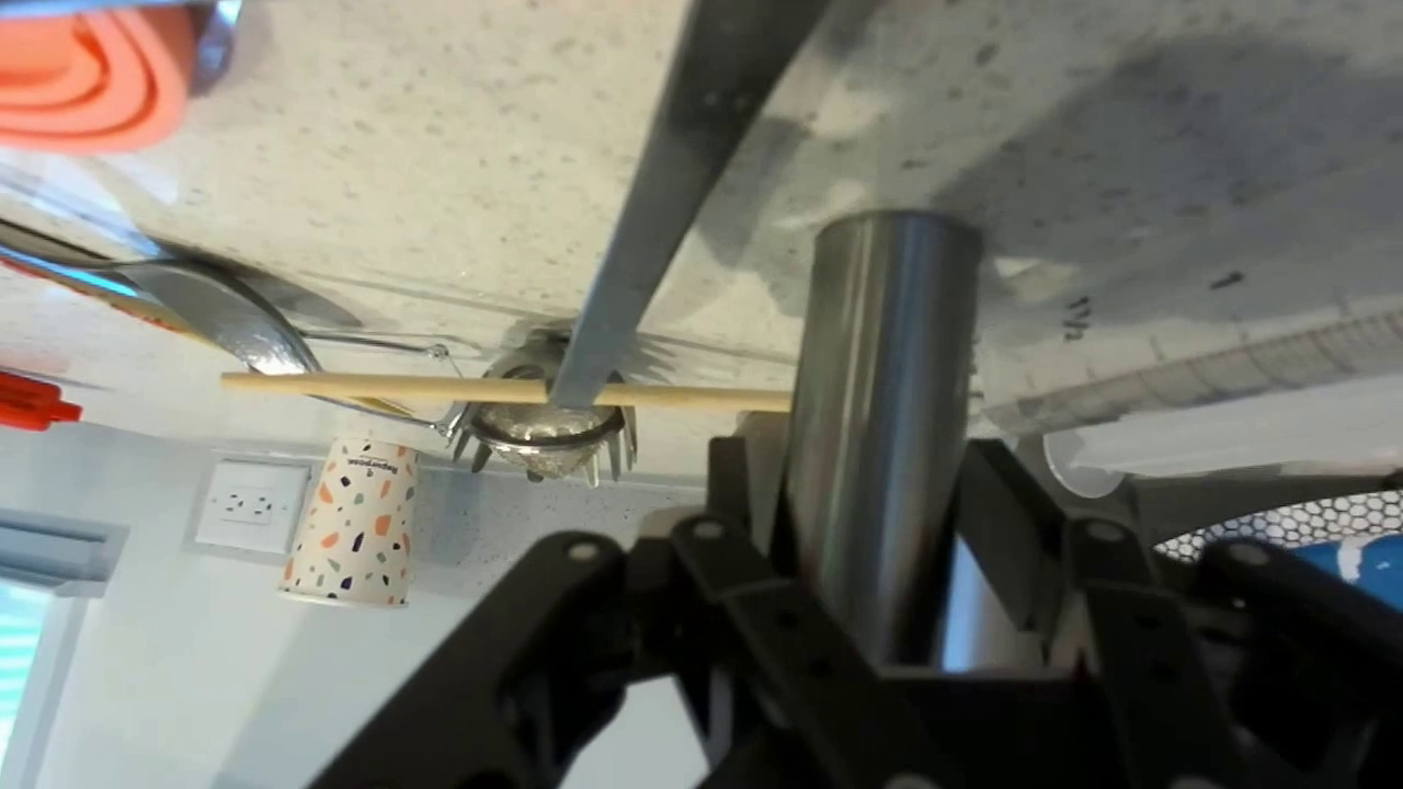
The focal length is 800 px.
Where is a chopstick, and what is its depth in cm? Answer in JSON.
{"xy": [504, 389], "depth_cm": 21.2}
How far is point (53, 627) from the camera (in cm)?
83.7
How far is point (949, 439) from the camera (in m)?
0.141
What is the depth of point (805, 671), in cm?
8.7
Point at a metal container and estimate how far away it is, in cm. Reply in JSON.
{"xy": [893, 361], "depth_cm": 13.9}
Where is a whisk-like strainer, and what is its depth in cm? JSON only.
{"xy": [548, 423], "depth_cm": 23.0}
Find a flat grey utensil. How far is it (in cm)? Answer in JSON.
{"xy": [679, 175], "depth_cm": 10.5}
